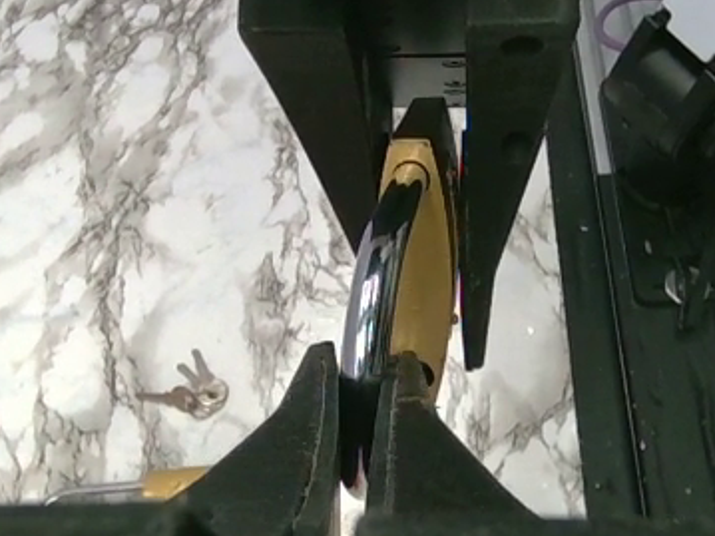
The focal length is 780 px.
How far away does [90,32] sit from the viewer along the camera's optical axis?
0.703m

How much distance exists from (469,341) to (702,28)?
301 mm

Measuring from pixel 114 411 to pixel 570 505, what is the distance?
29.9 cm

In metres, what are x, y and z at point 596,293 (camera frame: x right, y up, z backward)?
(0.167, -0.018, -0.536)

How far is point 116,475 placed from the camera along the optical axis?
0.503m

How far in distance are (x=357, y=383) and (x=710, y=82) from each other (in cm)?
38.2

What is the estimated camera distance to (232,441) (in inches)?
19.92

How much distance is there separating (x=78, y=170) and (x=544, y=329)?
0.381m

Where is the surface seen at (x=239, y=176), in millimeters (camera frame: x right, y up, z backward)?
(-90, 71, -609)

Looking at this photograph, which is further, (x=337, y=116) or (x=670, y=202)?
(x=670, y=202)

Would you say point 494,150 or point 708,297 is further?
point 708,297

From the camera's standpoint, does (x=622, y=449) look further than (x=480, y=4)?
Yes

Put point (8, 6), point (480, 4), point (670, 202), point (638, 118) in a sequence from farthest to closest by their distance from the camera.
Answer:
point (8, 6)
point (670, 202)
point (638, 118)
point (480, 4)

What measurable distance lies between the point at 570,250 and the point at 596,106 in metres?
0.133

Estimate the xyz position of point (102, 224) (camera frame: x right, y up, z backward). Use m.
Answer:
(-0.192, 0.033, -0.600)

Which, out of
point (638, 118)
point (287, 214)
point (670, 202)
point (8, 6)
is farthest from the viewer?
point (8, 6)

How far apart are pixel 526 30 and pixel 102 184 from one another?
52.7cm

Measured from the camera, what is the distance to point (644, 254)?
1.762 feet

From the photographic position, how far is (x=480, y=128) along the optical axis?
174 mm

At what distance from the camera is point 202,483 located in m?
0.085

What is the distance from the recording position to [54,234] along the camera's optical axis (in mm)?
599

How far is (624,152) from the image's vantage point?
0.555 m

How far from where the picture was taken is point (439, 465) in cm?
8.9
